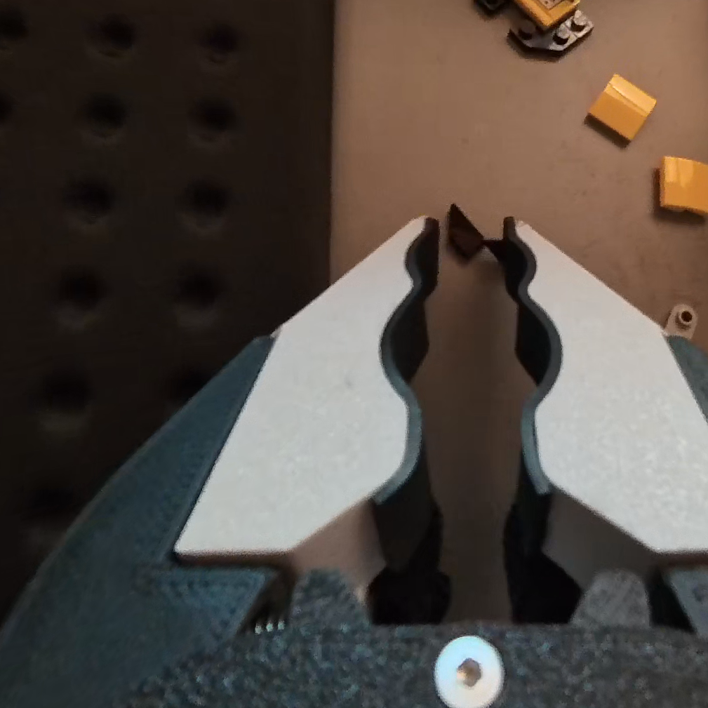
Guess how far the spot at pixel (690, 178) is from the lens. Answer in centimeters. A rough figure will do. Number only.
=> 15
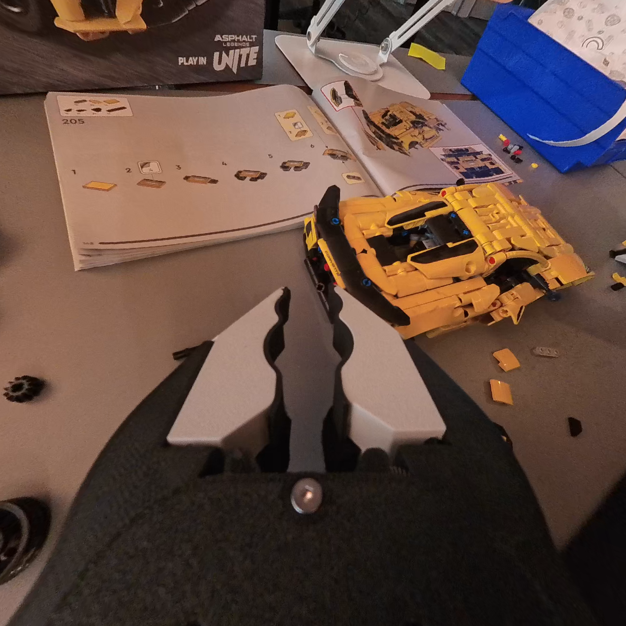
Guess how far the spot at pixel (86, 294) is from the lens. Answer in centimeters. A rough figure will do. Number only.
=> 17
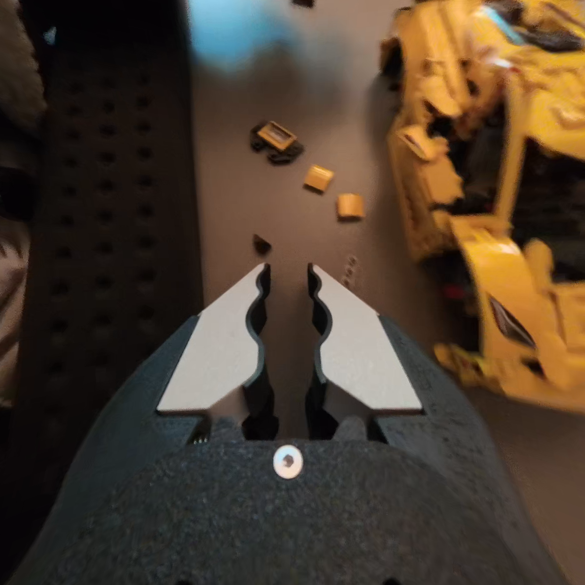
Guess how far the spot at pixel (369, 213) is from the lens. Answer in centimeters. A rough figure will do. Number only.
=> 17
